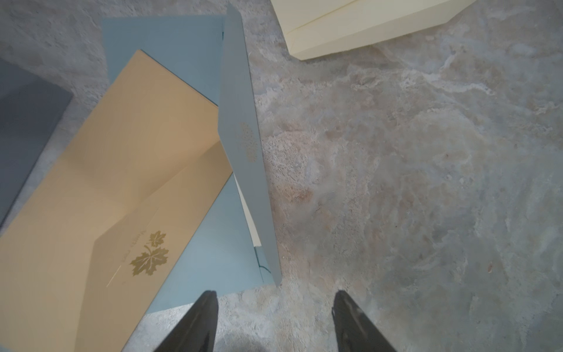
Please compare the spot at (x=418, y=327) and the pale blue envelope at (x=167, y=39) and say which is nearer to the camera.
The pale blue envelope at (x=167, y=39).
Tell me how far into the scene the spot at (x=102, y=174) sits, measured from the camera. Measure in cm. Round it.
Approx. 15 cm.
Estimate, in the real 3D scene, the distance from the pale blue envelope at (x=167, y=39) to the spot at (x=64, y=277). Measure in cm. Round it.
Approx. 19 cm.
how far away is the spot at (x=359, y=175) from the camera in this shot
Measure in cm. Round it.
Approx. 19 cm.
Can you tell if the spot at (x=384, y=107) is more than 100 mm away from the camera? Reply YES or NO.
YES.
